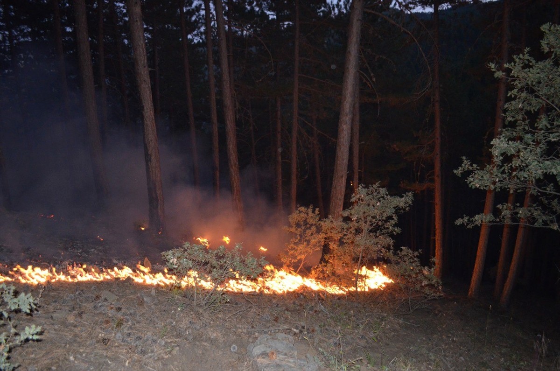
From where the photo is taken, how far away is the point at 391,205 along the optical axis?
8.02 meters

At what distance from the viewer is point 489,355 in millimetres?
7020

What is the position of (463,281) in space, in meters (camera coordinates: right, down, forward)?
(12.76, 6.67, 24.42)

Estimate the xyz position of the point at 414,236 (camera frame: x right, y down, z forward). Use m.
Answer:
(12.18, 4.66, 31.81)

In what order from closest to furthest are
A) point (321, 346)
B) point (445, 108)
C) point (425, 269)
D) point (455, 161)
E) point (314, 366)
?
1. point (314, 366)
2. point (321, 346)
3. point (425, 269)
4. point (445, 108)
5. point (455, 161)

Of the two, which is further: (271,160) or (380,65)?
(271,160)

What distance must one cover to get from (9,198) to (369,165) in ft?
63.2

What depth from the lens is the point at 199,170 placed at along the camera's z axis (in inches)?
1335

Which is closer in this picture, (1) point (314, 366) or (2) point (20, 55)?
(1) point (314, 366)

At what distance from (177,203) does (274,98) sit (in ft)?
27.9

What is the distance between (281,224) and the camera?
70.0 feet

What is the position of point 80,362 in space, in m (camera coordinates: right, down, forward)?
(-2.29, 2.04, 4.02)

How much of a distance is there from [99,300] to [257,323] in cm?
251

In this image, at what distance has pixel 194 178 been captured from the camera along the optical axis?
70.7 feet

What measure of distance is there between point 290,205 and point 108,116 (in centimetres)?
1695

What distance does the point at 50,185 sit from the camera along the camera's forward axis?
66.6 ft

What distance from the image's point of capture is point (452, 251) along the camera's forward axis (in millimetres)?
31953

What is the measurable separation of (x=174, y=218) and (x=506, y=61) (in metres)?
15.0

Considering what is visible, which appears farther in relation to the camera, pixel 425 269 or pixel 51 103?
pixel 51 103

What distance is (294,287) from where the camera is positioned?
27.2 feet

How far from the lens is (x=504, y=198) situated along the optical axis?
24234 mm

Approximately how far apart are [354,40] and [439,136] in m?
6.68

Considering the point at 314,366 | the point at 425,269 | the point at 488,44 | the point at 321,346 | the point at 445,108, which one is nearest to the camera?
the point at 314,366
